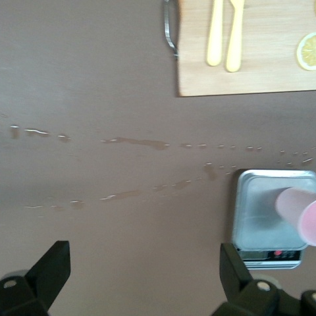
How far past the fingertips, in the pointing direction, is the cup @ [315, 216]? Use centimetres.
~20.2 cm.
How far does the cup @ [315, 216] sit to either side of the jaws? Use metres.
Right 0.235 m.
